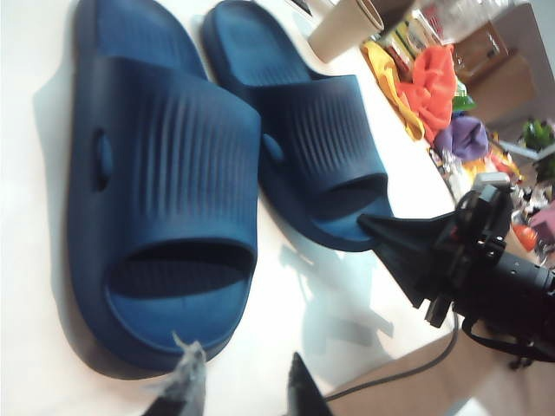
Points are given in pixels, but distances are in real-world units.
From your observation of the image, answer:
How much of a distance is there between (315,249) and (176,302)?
0.598 feet

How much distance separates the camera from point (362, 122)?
0.343 metres

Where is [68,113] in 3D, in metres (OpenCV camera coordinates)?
(-0.129, -0.057, 0.237)

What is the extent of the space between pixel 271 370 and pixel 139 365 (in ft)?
0.354

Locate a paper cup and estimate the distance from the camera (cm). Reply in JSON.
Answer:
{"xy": [347, 26], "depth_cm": 58.6}

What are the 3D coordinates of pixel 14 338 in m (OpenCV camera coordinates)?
(-0.114, 0.055, 0.166)

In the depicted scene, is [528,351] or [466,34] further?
[466,34]

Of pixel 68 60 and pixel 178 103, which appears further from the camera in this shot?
pixel 68 60

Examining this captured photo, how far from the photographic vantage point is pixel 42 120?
8.74 inches

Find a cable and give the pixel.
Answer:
(408, 373)

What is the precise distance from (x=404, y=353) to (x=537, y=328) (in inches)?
6.48

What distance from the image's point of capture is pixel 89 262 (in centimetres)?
18.2

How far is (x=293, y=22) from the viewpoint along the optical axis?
62.0cm

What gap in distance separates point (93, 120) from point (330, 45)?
1.577 ft

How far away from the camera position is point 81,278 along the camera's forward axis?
0.603 ft

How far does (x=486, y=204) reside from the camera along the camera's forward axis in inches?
10.48

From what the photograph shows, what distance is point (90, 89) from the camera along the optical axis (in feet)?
0.727

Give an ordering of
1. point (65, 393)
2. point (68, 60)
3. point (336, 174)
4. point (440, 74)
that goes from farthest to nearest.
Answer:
point (440, 74), point (336, 174), point (68, 60), point (65, 393)

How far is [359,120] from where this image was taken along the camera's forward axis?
34.0 centimetres
